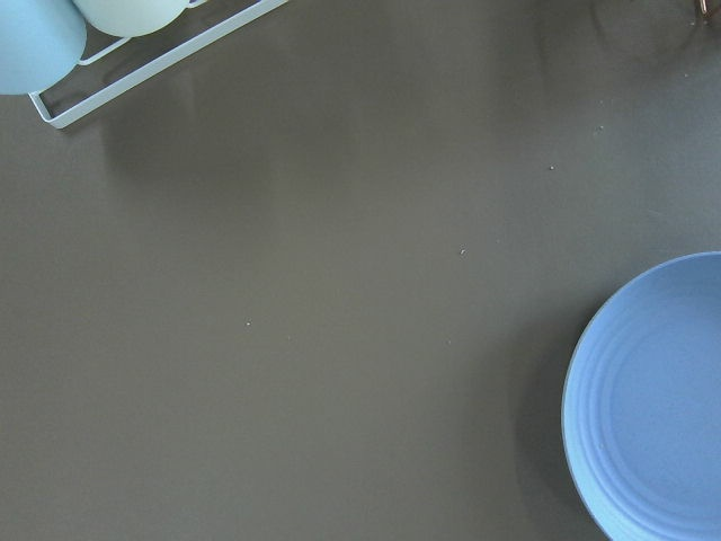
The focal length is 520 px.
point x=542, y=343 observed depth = 37.4 centimetres.
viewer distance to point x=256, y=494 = 36.3 centimetres.
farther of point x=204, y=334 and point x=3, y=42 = Point x=204, y=334.
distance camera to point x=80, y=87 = 37.9 centimetres.
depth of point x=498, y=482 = 36.7 centimetres.
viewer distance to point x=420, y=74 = 38.4 centimetres.
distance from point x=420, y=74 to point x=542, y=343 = 21.3 centimetres.
